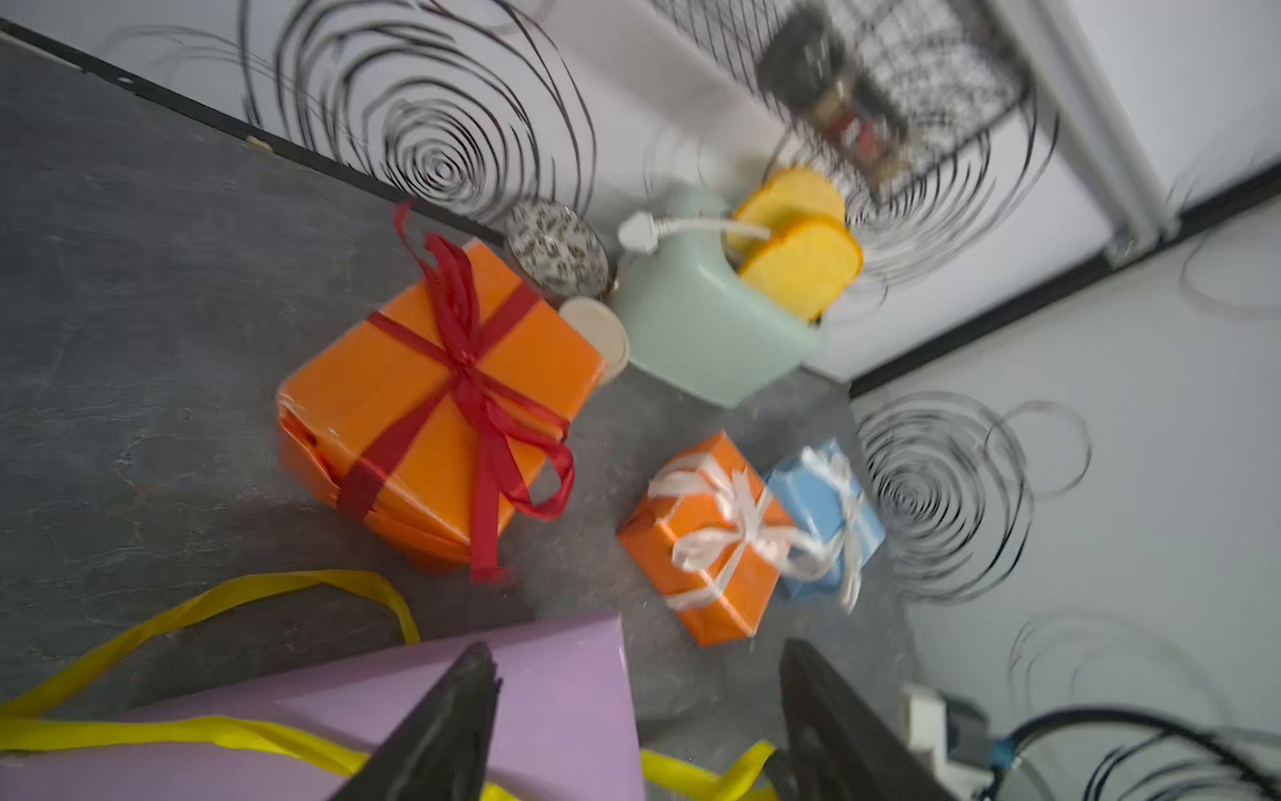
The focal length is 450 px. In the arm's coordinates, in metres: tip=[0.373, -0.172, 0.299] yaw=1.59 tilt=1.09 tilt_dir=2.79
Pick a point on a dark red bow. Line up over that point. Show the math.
Dark red bow: at (469, 338)
Spot straight below the gripper: (390, 666)
Offset right in the picture: about -0.015 m (measured parallel to the ground, though from here the point appears right of the landing spot)
Offset up in the picture: about 0.180 m
Picture right, in the arm's axes = (cos(yaw), sin(yaw)) = (cos(1.59), sin(1.59)) = (-0.019, 1.000)
Picture up, in the arm's axes = (-sin(yaw), cos(yaw)) = (-1.000, -0.019)
Move = offset right * picture right + offset up * picture up = -0.015 * (-0.019, 1.000) + 0.180 * (-1.000, -0.019) = (-0.180, -0.018) m
New position = tip + move = (0.373, -0.172) + (-0.180, -0.018) = (0.193, -0.190) m
Distance to move = sqrt((-0.180)^2 + (-0.018)^2) = 0.181 m
Already lined up (within 0.02 m)? 0.181 >= 0.02, so no
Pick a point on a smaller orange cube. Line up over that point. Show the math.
Smaller orange cube: at (718, 621)
Spot straight below the gripper: (390, 666)
Offset right in the picture: about 0.250 m
Offset up in the picture: about 0.033 m
Picture right, in the arm's axes = (cos(yaw), sin(yaw)) = (cos(1.59), sin(1.59)) = (-0.019, 1.000)
Picture up, in the arm's axes = (-sin(yaw), cos(yaw)) = (-1.000, -0.019)
Move = offset right * picture right + offset up * picture up = 0.250 * (-0.019, 1.000) + 0.033 * (-1.000, -0.019) = (-0.038, 0.249) m
New position = tip + move = (0.373, -0.172) + (-0.038, 0.249) = (0.335, 0.077) m
Distance to move = sqrt((-0.038)^2 + 0.249^2) = 0.252 m
Already lined up (within 0.02 m)? 0.252 >= 0.02, so no
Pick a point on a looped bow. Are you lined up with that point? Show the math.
Looped bow: at (691, 474)
Spot straight below the gripper: (390, 666)
Offset right in the picture: about 0.207 m
Offset up in the picture: about 0.148 m
Picture right, in the arm's axes = (cos(yaw), sin(yaw)) = (cos(1.59), sin(1.59)) = (-0.019, 1.000)
Picture up, in the arm's axes = (-sin(yaw), cos(yaw)) = (-1.000, -0.019)
Move = offset right * picture right + offset up * picture up = 0.207 * (-0.019, 1.000) + 0.148 * (-1.000, -0.019) = (-0.152, 0.204) m
New position = tip + move = (0.373, -0.172) + (-0.152, 0.204) = (0.221, 0.032) m
Distance to move = sqrt((-0.152)^2 + 0.204^2) = 0.254 m
Lined up (within 0.02 m)? 0.254 >= 0.02, so no
